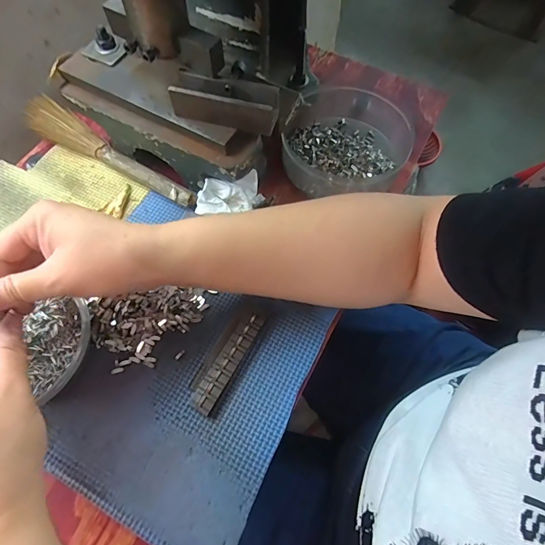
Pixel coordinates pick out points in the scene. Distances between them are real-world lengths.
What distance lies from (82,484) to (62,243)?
0.611 feet

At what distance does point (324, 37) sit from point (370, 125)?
0.54 meters

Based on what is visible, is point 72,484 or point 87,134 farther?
point 87,134

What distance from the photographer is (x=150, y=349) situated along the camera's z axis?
0.32m

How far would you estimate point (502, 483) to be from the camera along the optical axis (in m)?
0.20

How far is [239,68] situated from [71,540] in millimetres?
400

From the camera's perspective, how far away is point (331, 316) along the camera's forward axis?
332 mm

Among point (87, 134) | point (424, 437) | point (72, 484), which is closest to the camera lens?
point (72, 484)

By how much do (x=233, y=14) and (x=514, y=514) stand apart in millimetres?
446

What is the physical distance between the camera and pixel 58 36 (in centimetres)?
51.2

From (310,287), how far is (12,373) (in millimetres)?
209

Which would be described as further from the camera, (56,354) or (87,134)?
(87,134)

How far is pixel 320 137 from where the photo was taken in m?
0.43

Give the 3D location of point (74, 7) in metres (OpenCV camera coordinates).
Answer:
(-0.269, -0.360, 0.499)

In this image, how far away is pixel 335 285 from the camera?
11.85 inches

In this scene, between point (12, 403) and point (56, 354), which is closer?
point (12, 403)

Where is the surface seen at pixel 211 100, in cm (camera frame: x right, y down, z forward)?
(-5.1, -14.4, 30.7)

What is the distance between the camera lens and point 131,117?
35.0 centimetres

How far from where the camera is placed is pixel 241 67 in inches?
12.80

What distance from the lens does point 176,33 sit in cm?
30.5

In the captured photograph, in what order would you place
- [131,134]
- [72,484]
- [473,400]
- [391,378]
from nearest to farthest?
[473,400] < [72,484] < [131,134] < [391,378]

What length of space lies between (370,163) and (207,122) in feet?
0.62

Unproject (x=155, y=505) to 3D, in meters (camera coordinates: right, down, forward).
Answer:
(-0.087, 0.174, 0.274)
